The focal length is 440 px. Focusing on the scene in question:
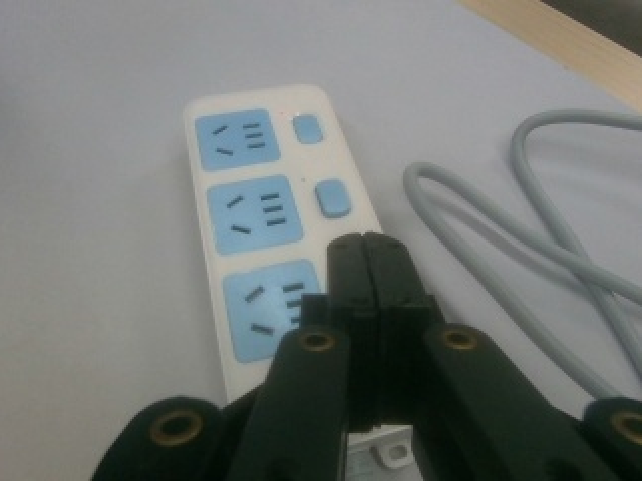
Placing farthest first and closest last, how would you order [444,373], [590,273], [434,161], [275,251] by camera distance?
[434,161], [590,273], [275,251], [444,373]

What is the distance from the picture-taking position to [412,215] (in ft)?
0.711

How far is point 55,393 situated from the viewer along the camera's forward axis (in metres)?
0.165

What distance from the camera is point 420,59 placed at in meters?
0.279

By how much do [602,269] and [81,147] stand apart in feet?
0.850

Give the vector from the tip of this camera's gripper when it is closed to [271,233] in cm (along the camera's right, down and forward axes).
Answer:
(-2.9, -0.9, 6.0)

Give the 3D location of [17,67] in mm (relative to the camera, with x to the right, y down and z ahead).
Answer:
(-177, -101, 253)

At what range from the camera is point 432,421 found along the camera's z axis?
2.76 inches

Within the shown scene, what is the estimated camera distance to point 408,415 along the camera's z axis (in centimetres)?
8.2

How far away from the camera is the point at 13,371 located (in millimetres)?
168

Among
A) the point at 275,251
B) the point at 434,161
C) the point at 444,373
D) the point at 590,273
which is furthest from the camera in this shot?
the point at 434,161

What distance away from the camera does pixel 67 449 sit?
15.6 cm

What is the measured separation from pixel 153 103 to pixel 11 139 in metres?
0.074

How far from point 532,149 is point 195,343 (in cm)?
20.6

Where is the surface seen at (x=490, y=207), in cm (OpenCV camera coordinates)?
(8.0, -1.6, 20.6)

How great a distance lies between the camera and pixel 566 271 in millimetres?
205

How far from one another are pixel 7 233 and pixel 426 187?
20.1 cm

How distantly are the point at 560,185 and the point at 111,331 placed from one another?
0.760 ft

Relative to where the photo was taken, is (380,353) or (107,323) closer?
(380,353)

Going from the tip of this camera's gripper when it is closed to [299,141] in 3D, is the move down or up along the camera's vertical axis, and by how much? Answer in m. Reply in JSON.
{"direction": "up", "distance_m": 0.052}

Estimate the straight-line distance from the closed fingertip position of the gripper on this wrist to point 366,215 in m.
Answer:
0.070

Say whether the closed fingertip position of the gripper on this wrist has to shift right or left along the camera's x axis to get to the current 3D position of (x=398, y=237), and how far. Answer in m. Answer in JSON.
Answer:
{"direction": "right", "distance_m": 0.027}

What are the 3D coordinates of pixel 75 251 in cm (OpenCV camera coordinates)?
(-11.0, 0.5, 19.5)

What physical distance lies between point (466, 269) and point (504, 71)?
0.152m

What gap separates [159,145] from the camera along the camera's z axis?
22.9 cm

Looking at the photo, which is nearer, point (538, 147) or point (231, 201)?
point (231, 201)
